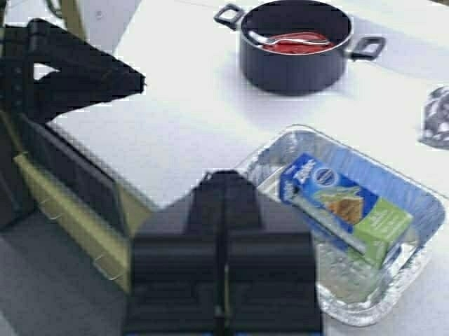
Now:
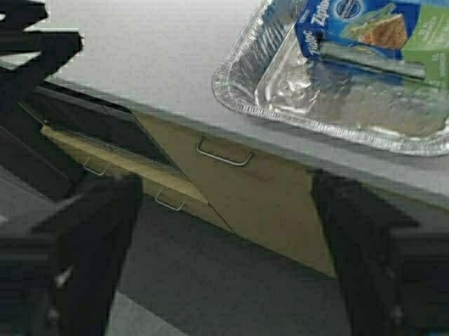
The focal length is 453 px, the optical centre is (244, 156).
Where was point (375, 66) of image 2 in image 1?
[331, 230]
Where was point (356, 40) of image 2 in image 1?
[323, 204]
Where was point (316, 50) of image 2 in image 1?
[290, 198]
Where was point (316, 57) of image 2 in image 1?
[288, 203]
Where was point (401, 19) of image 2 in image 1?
[361, 202]
